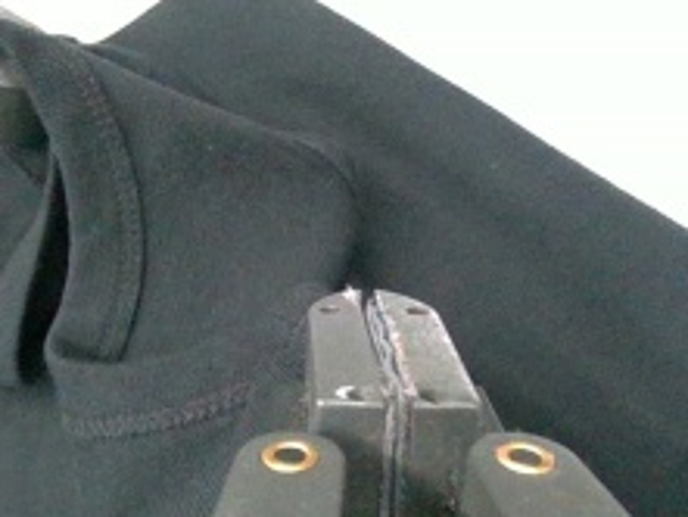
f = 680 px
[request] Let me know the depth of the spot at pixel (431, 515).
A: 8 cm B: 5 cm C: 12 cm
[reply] A
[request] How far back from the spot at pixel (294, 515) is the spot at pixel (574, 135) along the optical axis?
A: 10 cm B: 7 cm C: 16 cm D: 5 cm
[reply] C
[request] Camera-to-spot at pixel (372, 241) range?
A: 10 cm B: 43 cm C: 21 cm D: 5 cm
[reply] C
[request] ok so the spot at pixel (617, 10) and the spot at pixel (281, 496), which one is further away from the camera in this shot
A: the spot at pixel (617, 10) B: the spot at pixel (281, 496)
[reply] A
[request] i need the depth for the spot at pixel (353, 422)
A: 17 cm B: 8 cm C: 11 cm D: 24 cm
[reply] B
